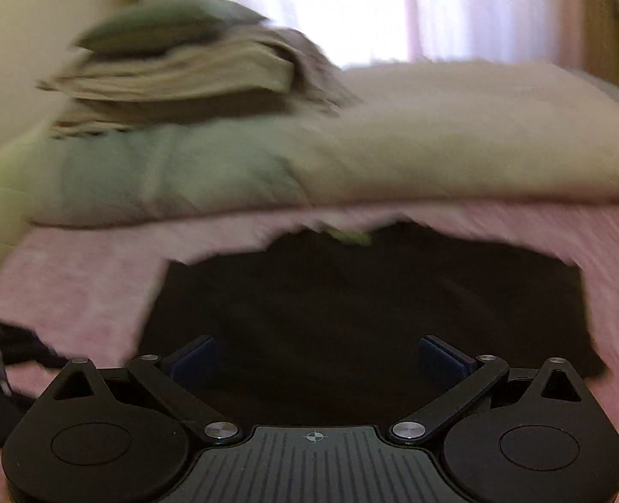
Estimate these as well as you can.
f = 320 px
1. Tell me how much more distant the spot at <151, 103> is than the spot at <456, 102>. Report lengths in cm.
The depth of the spot at <151, 103> minus the depth of the spot at <456, 102> comes out to 7.4 centimetres.
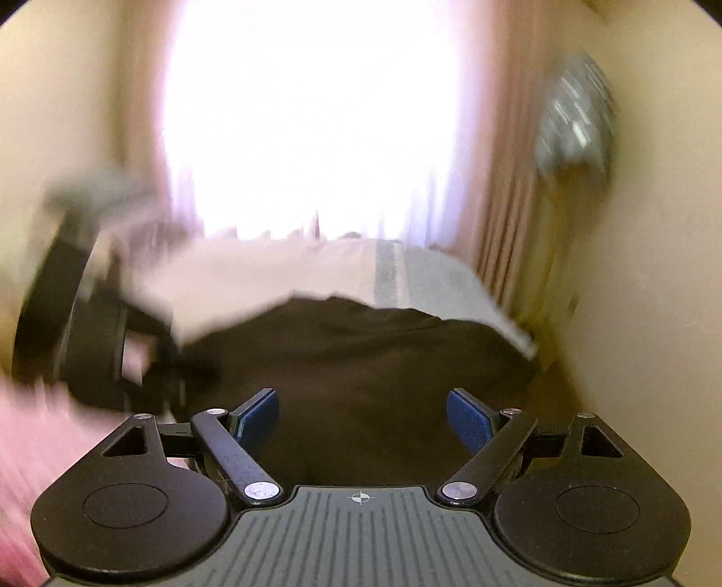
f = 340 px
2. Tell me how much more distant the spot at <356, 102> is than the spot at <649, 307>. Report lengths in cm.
The depth of the spot at <356, 102> minus the depth of the spot at <649, 307> comes out to 44.6 centimetres.
